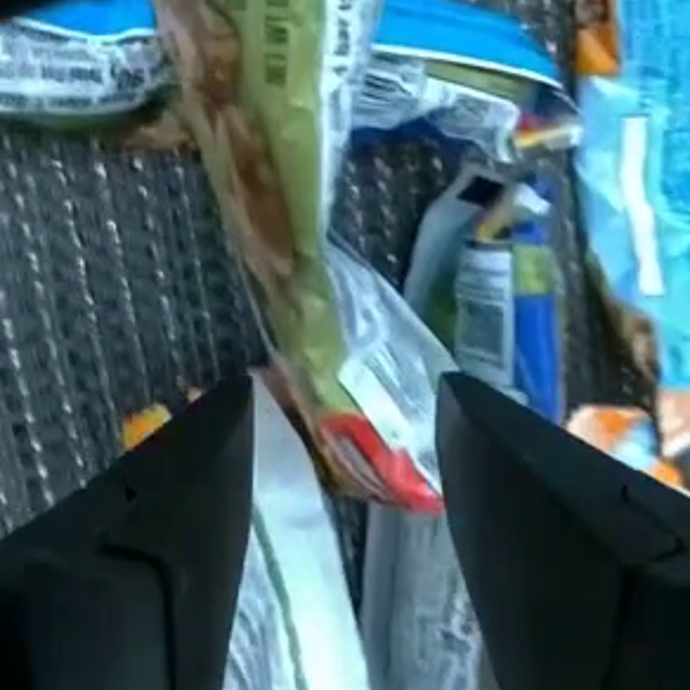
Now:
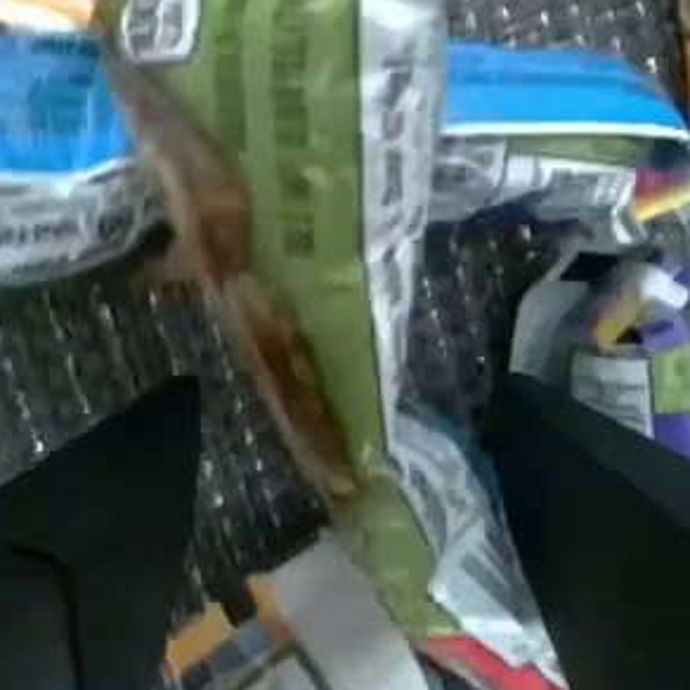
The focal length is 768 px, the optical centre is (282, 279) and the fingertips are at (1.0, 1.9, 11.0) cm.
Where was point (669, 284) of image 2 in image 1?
[535, 196]
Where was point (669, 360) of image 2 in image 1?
[529, 254]
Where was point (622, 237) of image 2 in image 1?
[504, 158]
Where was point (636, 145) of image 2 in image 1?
[519, 85]
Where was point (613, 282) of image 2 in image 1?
[497, 202]
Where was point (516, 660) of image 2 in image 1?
[394, 444]
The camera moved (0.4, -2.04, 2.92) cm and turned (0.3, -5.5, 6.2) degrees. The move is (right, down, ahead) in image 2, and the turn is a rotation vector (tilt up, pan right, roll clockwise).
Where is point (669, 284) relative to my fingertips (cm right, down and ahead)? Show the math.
Match in image 1: (535, 196)
Lens distortion: small
Without the rotation = (535, 196) rotated by (-0.3, 5.5, -6.2) degrees = (609, 165)
Disparity in y = 165 - 284 = -119 px
Pixels from centre = 165 - 279 = -114 px
Depth = (focal length * move down - pixels from centre * move ahead) / disparity = (768 * (-2.04) - (-114) * 2.92) / (-119) = (-1566.72 - (-332.88)) / (-119) = -1233.84 / (-119) = 10.4 cm
Right of the camera = (x - centre x) * depth / focal length = (669 - 282) * 10.4 / 768 = 5.2 cm
Down from the camera = (y - centre y) * depth / focal length = (284 - 279) * 10.4 / 768 = 0.1 cm
Offset = (right, down, depth) - fingertips = (5.2, 0.1, 10.4) - (1.0, 1.9, 11.0) = (4.2, -1.8, -0.6) cm
Between the fingers? no
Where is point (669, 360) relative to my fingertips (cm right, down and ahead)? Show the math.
Match in image 1: (529, 254)
Lens distortion: small
Without the rotation = (529, 254) rotated by (-0.3, 5.5, -6.2) degrees = (609, 226)
Disparity in y = 226 - 360 = -134 px
Pixels from centre = 226 - 279 = -53 px
Depth = (focal length * move down - pixels from centre * move ahead) / disparity = (768 * (-2.04) - (-53) * 2.92) / (-134) = (-1566.72 - (-154.76)) / (-134) = -1411.96 / (-134) = 10.5 cm
Right of the camera = (x - centre x) * depth / focal length = (669 - 282) * 10.5 / 768 = 5.3 cm
Down from the camera = (y - centre y) * depth / focal length = (360 - 279) * 10.5 / 768 = 1.1 cm
Offset = (right, down, depth) - fingertips = (5.3, 1.1, 10.5) - (1.0, 1.9, 11.0) = (4.3, -0.8, -0.5) cm
Between the fingers? maybe
